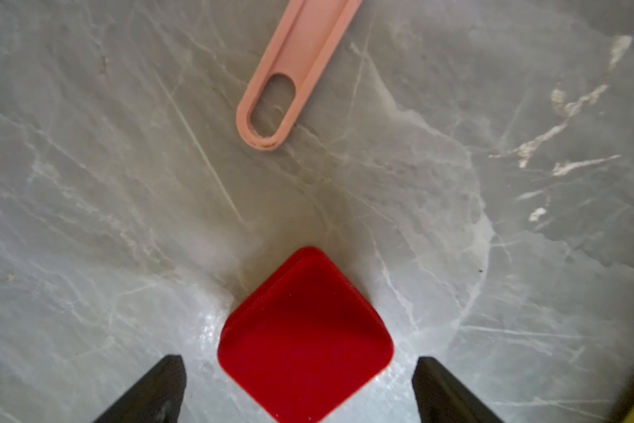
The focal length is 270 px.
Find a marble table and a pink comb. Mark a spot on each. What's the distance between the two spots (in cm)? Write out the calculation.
Marble table: at (31, 193), depth ≈ 11.2 cm
Pink comb: at (295, 67), depth ≈ 10.4 cm
Offset in the image plane ≈ 11.9 cm
Depth offset = 11.2 − 10.4 = 0.8 cm
Straight-line distance = √(offset in the image plane² + depth offset²) = √(11.9² + 0.8²) = 11.9 cm
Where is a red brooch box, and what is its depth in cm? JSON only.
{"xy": [305, 344], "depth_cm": 10.8}
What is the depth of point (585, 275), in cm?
13.0
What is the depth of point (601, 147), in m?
0.12
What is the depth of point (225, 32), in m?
0.10
